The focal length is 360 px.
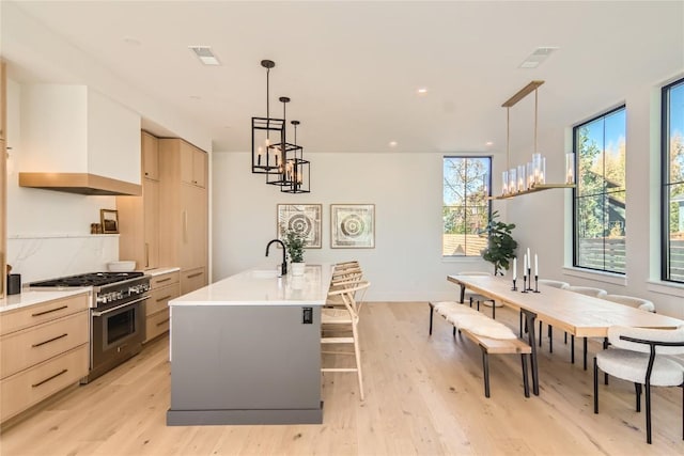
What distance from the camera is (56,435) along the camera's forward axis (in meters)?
2.40

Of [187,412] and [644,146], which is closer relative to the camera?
[187,412]

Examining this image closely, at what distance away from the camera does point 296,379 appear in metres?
2.51

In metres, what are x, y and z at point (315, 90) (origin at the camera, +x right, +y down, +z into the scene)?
(-0.28, -1.48, 3.89)

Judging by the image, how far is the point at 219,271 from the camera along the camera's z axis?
6.95m

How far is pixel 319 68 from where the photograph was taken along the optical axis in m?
3.38

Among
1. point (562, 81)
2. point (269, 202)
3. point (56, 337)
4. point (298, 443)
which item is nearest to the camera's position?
point (298, 443)

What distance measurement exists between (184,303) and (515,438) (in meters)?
2.35

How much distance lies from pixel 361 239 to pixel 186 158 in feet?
11.1

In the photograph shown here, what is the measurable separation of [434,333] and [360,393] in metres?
2.11

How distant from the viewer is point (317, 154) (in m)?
6.95

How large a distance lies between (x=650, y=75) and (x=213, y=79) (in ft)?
14.1

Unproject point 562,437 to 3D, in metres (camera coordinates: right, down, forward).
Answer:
(1.44, 1.37, 2.37)

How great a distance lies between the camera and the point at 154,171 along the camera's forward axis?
191 inches

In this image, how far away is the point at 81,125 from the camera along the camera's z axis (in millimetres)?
3211

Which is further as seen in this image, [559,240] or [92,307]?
[559,240]

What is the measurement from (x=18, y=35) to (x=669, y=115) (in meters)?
5.75

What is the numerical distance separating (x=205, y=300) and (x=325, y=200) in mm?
4626

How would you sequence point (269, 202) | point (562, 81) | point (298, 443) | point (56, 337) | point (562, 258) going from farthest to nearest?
point (269, 202) → point (562, 258) → point (562, 81) → point (56, 337) → point (298, 443)

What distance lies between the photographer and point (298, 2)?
241 centimetres

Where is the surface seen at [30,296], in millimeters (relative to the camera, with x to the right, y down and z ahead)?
(-2331, 512, 2711)

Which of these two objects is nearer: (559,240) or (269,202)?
(559,240)

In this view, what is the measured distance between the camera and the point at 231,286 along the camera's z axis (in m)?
3.08
